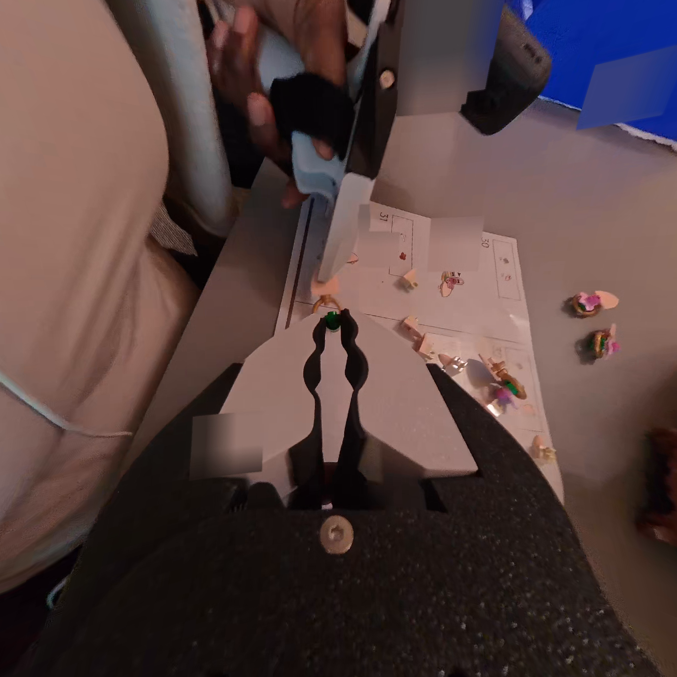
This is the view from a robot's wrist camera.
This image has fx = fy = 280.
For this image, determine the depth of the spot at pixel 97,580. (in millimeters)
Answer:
47
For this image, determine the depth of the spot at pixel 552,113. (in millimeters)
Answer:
332
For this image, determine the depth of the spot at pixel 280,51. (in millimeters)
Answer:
143
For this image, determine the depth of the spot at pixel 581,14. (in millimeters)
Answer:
266
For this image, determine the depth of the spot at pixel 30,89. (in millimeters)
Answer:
82
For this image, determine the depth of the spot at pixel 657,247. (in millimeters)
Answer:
270
